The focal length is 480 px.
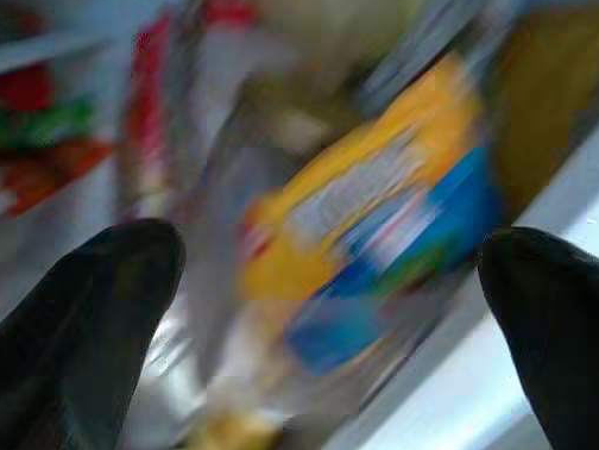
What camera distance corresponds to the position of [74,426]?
0.202 feet

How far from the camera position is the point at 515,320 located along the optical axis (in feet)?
0.31

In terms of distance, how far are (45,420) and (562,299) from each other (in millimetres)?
76

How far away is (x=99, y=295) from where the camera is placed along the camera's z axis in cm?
6.7

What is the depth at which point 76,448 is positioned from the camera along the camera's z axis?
63mm

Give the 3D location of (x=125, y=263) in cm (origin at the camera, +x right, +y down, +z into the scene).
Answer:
(-2.7, 0.6, 7.4)

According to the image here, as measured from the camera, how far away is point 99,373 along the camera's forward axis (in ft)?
0.22

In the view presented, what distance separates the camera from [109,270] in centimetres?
7.0

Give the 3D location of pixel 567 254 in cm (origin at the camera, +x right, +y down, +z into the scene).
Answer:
(4.4, 0.5, 8.1)

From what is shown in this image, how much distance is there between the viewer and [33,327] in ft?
0.20

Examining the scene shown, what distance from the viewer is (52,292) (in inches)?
2.61

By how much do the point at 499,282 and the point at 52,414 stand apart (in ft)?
0.27

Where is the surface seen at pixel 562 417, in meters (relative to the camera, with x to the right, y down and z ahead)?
(0.042, 0.031, 0.080)

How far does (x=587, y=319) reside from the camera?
73 mm
